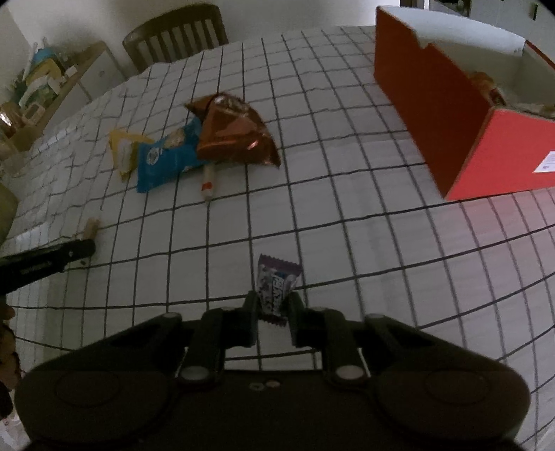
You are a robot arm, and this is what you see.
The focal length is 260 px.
- I want to know how far the spot at pixel (339, 289) is from the camera.
- 0.181 meters.
- From where the camera stands, is the purple candy bar near (276, 282) or the yellow packet near (124, 151) closer?
- The purple candy bar.
- Work out which of the red box near (456, 112) and the spot at pixel (227, 245) is closer to the camera.
- The red box near (456, 112).
- Report the depth value at the spot at pixel (311, 265).
- 0.194 meters.
